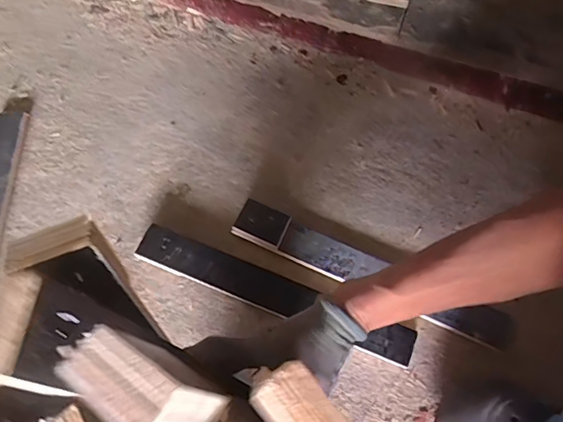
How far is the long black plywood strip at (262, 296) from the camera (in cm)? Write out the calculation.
Edges: (141, 239), (413, 352)
Physical size ≈ 38.3 cm
Size in pixels = sqrt((413 - 141)^2 + (352 - 239)^2) = 295 px
Focal length ≈ 470 px
Depth = focal length * physical size / size in pixels = 470 * 38.3 / 295 = 61.0 cm
